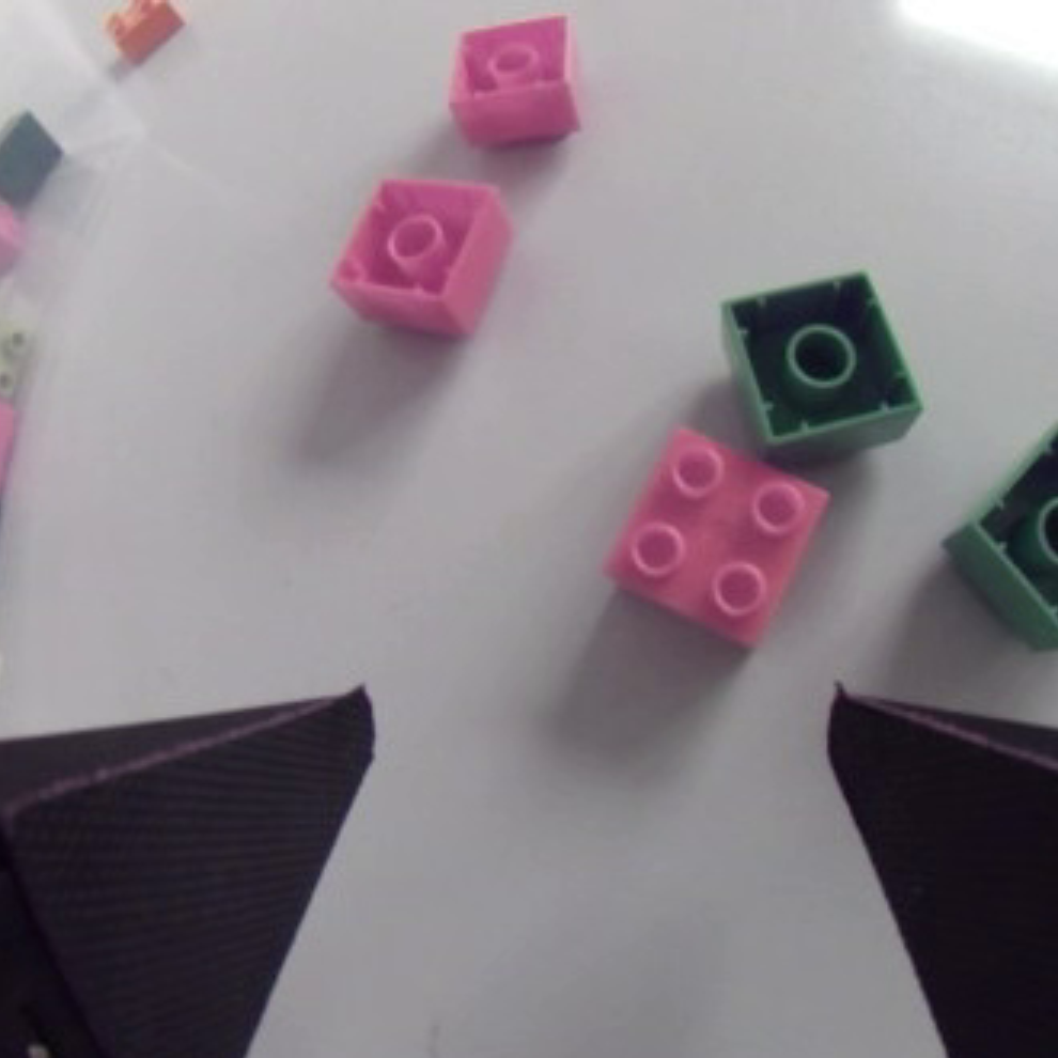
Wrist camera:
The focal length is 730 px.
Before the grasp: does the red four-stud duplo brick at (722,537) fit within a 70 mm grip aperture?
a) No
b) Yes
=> b
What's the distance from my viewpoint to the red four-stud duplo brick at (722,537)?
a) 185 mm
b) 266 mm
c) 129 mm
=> c
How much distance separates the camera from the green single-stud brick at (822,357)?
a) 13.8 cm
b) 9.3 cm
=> a
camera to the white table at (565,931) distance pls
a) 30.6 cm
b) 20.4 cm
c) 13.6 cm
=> c
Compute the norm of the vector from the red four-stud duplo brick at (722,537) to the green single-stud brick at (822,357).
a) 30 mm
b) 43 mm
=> b
